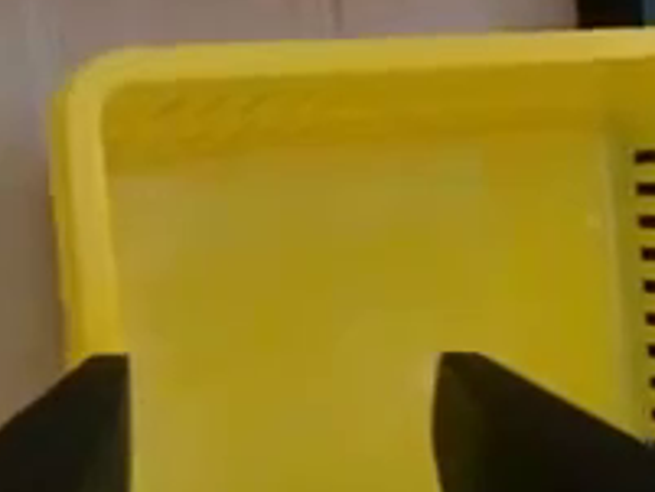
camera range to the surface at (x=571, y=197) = 9 in
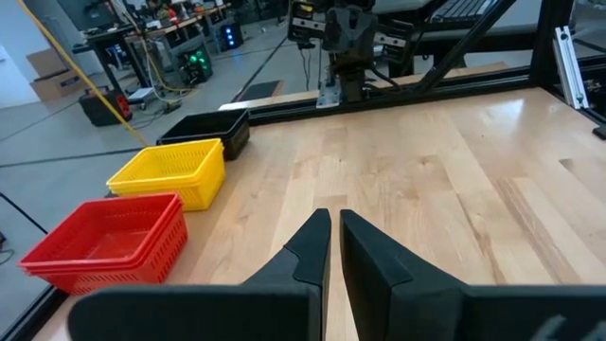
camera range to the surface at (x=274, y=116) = 28 in
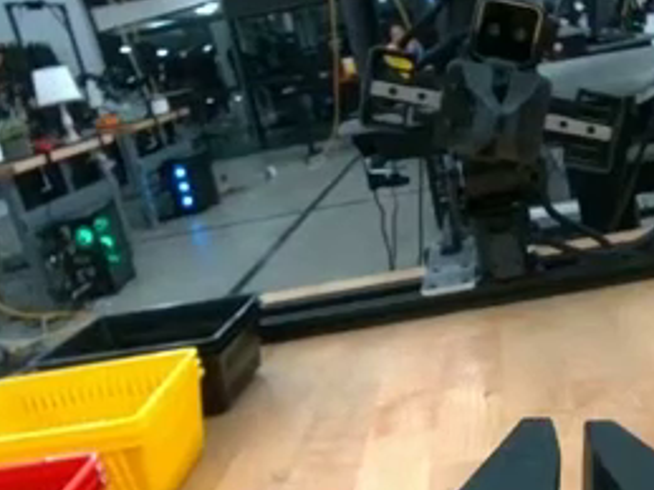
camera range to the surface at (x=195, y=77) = 188 in
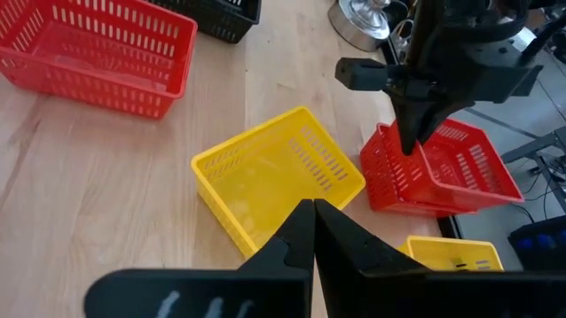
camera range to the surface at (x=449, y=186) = 12 in
